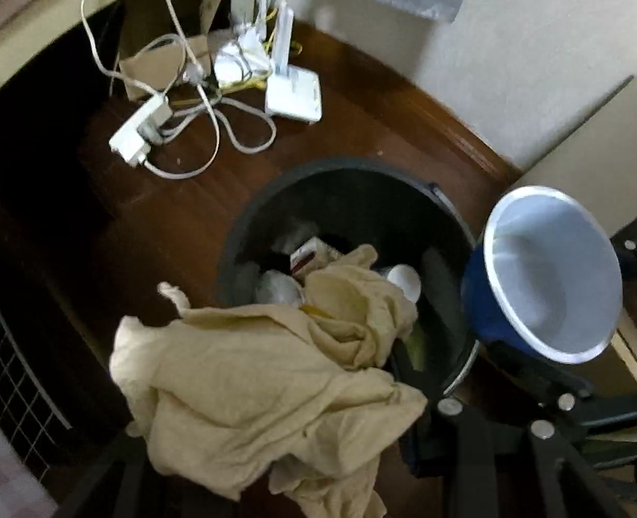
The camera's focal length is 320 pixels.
Q1. Which sits in front relative to the camera, pixel [168, 22] or the crumpled tan paper @ [265, 380]?
A1. The crumpled tan paper @ [265, 380] is the nearer one.

Q2. Pixel [567, 242] and pixel [298, 161]: which of them is farther from the lens?
A2. I think pixel [298, 161].

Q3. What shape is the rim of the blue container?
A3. Round

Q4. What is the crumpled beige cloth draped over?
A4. It is draped over the edge of the black bin.

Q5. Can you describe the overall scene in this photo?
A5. The view looks down at a dark brown wooden floor, where a black bin holds some discarded items and a crumpled beige cloth hangs over its edge. A blue container with a pale interior is at the right, and white cables and electronic devices lie near the wall at the top. Black gripper parts show at the lower right.

